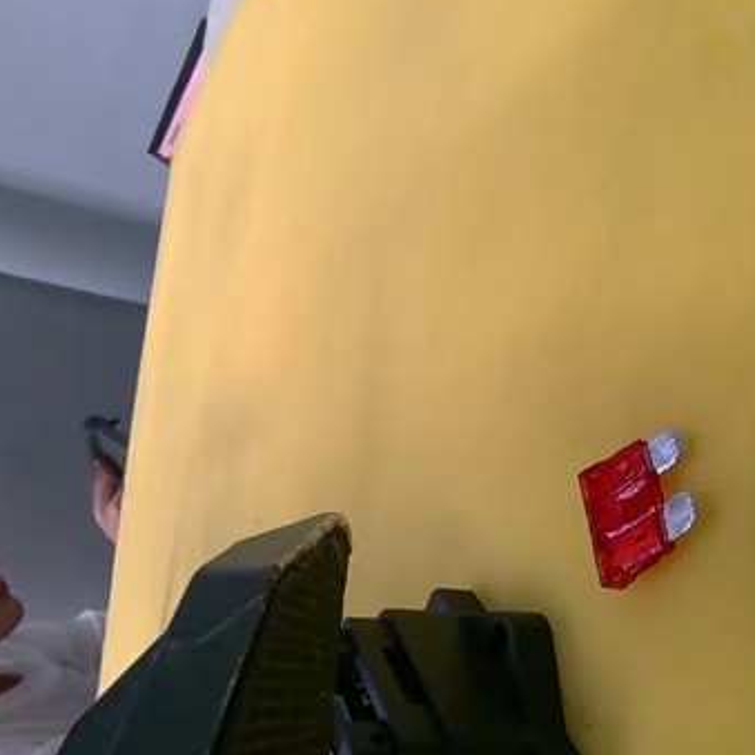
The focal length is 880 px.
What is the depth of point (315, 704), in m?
0.08
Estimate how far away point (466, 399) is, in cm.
17.1
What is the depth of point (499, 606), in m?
0.15
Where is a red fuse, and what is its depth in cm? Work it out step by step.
Position in the image: (635, 528)
Edge pixels: (626, 446), (651, 563)
Apparent size = √((651 - 626)² + (563 - 446)²) = 120 px
Actual size ≈ 1.7 cm
Depth = focal length × actual size / apparent size = 880 × 1.7 / 120 = 12.5 cm
